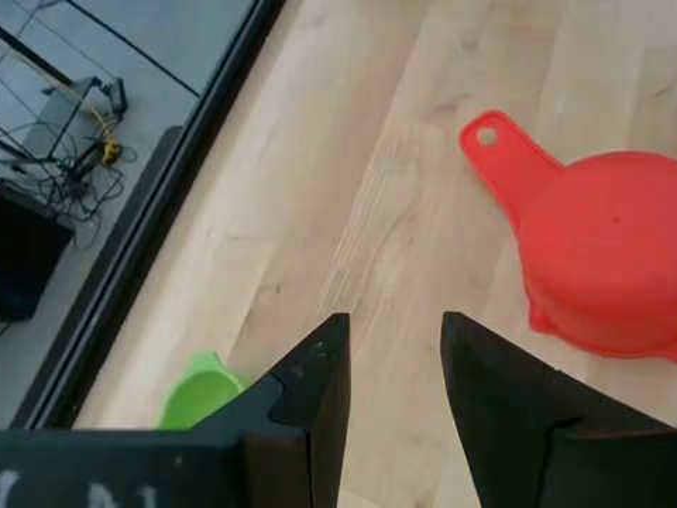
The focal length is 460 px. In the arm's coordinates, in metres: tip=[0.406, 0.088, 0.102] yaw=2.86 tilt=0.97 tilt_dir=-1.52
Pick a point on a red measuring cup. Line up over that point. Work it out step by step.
Red measuring cup: at (622, 219)
Spot straight below the gripper: (488, 422)
Gap right in the picture ≈ 0.064 m
Gap up in the picture ≈ 0.052 m
Picture right, in the arm's axes = (cos(yaw), sin(yaw)) = (cos(2.86), sin(2.86)) = (-0.961, 0.278)
Picture up, in the arm's axes = (-sin(yaw), cos(yaw)) = (-0.278, -0.961)
Move = gap right × picture right + gap up × picture up = 0.064 × (-0.961, 0.278) + 0.052 × (-0.278, -0.961) = (-0.076, -0.032) m
Target = tip + move = (0.406, 0.088) + (-0.076, -0.032) = (0.330, 0.056) m
Distance to move = √((-0.076)² + (-0.032)²) = 0.082 m
Lined up to begin with (within 0.02 m)? 0.082 ≥ 0.02, so no
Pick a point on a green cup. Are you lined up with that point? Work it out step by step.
Green cup: at (208, 387)
Spot straight below the gripper: (488, 422)
Gap right in the picture ≈ -0.134 m
Gap up in the picture ≈ 0.026 m
Picture right, in the arm's axes = (cos(yaw), sin(yaw)) = (cos(2.86), sin(2.86)) = (-0.961, 0.278)
Picture up, in the arm's axes = (-sin(yaw), cos(yaw)) = (-0.278, -0.961)
Move = gap right × picture right + gap up × picture up = -0.134 × (-0.961, 0.278) + 0.026 × (-0.278, -0.961) = (0.122, -0.062) m
Target = tip + move = (0.406, 0.088) + (0.122, -0.062) = (0.528, 0.026) m
Distance to move = √(0.122² + (-0.062)²) = 0.137 m
Lined up (within 0.02 m)? 0.137 ≥ 0.02, so no
